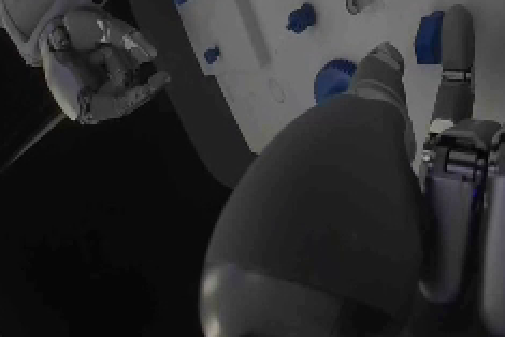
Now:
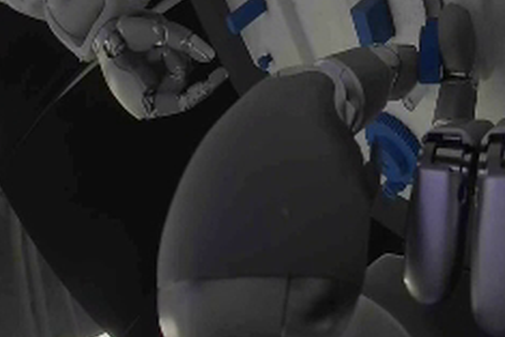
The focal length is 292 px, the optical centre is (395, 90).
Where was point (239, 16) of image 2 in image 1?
out of view
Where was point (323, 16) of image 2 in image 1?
out of view
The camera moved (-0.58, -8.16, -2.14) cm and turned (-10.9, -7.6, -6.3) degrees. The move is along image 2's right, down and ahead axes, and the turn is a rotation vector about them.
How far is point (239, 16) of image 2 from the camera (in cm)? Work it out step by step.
In image 1: out of view, so can't triangulate
Estimated depth ~ 23.3 cm
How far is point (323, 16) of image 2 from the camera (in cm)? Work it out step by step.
In image 1: out of view, so can't triangulate
Estimated depth ~ 23.4 cm
